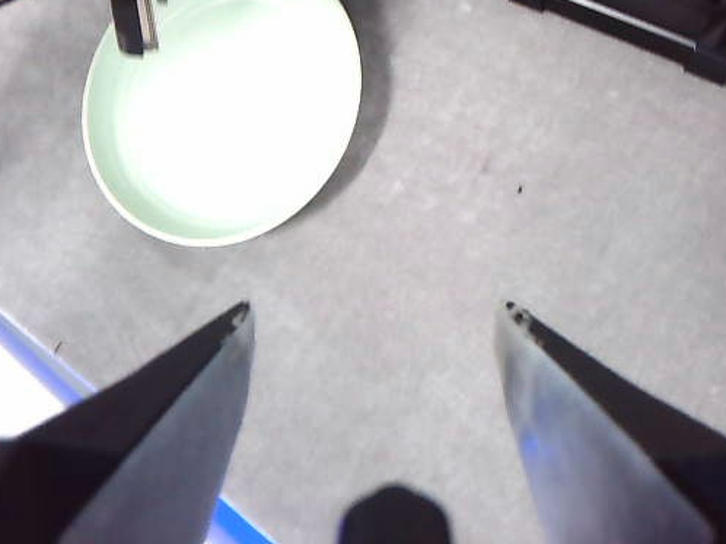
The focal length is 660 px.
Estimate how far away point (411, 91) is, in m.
0.420
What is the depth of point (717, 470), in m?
0.065
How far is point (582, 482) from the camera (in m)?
0.094
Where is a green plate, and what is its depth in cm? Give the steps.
Location: (215, 134)
Edge pixels: (99, 186), (350, 27)
Size in pixels = sqrt((350 - 99)^2 + (186 - 27)^2) = 297 px
Real size: about 19.5 cm
Depth = focal length * real size / size in pixels = 660 * 19.5 / 297 = 43.3 cm
